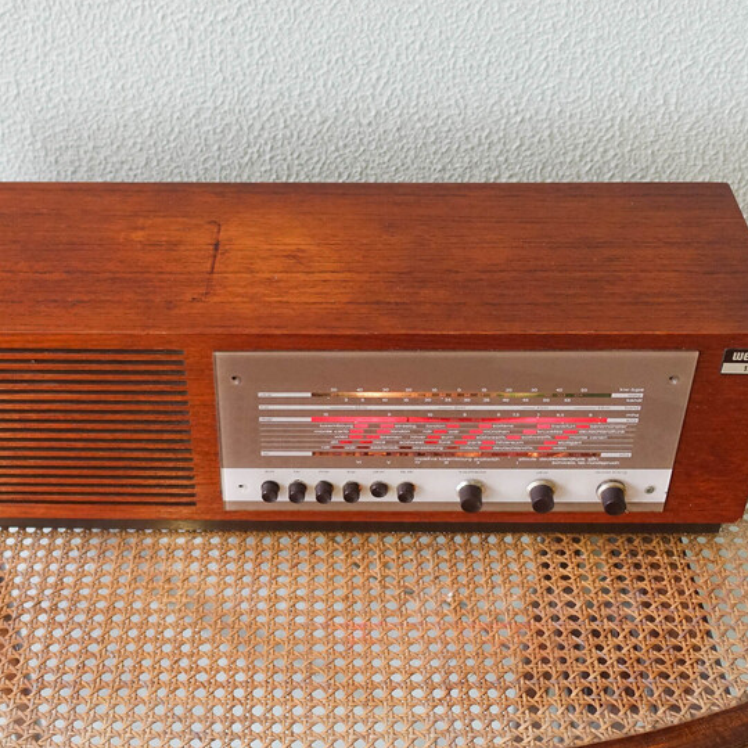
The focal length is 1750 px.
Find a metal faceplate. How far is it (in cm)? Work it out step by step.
Position in the image: (448, 425)
Endpoints: (219, 430), (680, 421)
Span in the image = √((680 − 219)² + (430 − 421)²) = 461 px
Physical span ≈ 26.0 cm
Distance = focal length × physical span ÷ span in the image = 1750 × 26.0 ÷ 461 = 98.7 cm
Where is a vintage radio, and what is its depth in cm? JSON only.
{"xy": [277, 356], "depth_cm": 96.4}
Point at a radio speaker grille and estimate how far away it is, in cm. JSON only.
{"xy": [0, 425], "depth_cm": 100.3}
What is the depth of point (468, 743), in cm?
94.2
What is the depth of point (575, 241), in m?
1.033
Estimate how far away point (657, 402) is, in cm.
97.5
